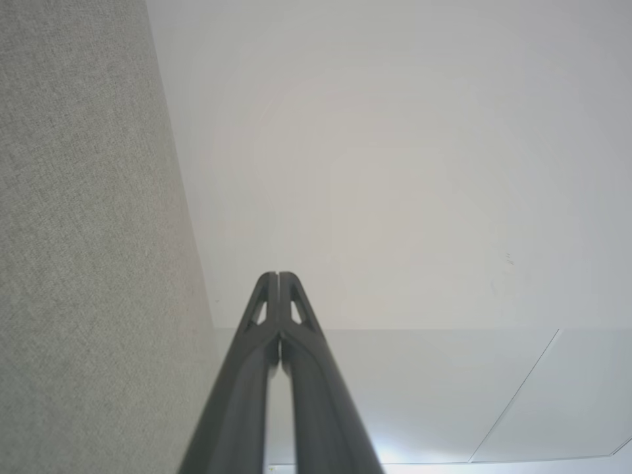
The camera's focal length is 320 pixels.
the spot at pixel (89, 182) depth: 191 millimetres
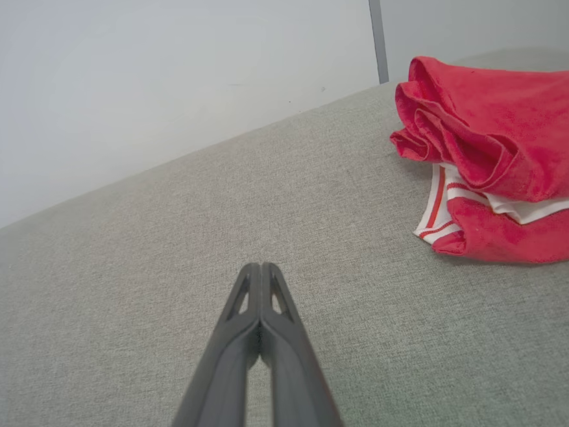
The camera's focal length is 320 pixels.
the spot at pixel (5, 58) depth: 532 millimetres
